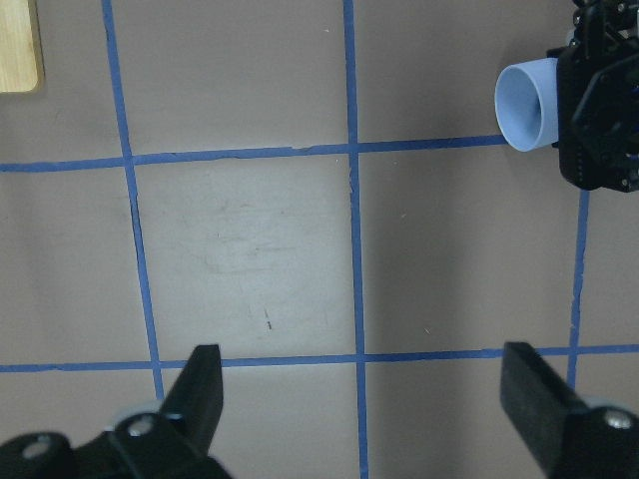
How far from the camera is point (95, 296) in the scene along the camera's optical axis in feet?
1.732

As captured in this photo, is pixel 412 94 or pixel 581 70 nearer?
pixel 581 70

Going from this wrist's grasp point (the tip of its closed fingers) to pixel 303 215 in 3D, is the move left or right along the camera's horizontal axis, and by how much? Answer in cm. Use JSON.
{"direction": "left", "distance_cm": 3.8}

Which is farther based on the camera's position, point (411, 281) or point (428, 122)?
point (411, 281)

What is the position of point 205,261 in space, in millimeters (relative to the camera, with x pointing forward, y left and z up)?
(515, 135, -27)

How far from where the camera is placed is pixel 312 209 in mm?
499

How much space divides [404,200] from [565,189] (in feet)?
0.547

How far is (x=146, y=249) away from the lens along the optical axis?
0.514 meters

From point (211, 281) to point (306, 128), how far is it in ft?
0.651

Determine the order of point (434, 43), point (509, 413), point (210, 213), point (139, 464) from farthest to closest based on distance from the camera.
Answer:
point (210, 213)
point (434, 43)
point (509, 413)
point (139, 464)

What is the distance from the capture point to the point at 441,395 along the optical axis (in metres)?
0.541

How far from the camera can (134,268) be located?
519 millimetres

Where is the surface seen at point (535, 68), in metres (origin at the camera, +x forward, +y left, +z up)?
(0.398, -0.177, 0.145)

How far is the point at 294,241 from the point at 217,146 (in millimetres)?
129

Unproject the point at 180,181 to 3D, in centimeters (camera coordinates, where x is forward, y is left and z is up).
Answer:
(49.6, 15.7, 6.0)

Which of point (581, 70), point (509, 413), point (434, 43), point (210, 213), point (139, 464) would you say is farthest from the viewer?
point (210, 213)

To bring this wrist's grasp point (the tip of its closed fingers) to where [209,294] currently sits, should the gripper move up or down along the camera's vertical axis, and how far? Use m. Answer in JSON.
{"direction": "down", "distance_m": 0.026}

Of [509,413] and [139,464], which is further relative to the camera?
[509,413]

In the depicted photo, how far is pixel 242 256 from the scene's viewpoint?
0.513 metres

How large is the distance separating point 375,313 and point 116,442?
441 millimetres

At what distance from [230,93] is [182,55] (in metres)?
0.060

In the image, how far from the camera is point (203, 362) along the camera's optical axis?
0.426ft

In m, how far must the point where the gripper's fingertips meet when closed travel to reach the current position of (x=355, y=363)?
0.392

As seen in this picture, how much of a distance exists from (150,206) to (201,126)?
0.103m

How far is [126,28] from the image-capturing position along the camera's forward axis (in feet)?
1.525

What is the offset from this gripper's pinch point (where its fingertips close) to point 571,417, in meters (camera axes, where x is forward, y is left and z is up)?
(-0.054, -0.044, -0.002)

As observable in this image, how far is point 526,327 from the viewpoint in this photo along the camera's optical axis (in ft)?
1.705
